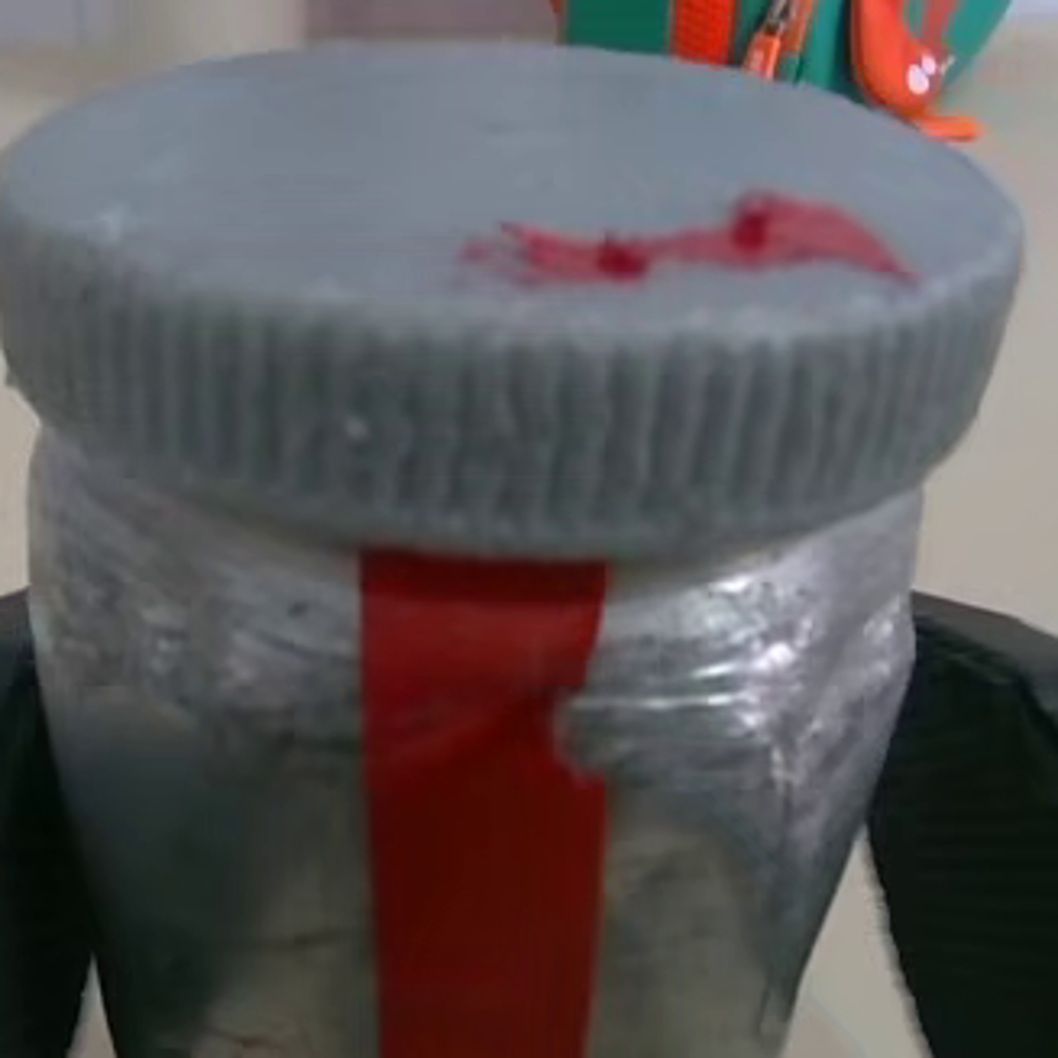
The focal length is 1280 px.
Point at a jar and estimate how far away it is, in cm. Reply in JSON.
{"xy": [415, 758], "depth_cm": 5.8}
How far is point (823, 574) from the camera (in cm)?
6.0
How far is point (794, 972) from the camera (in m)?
0.072
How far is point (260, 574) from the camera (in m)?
0.057
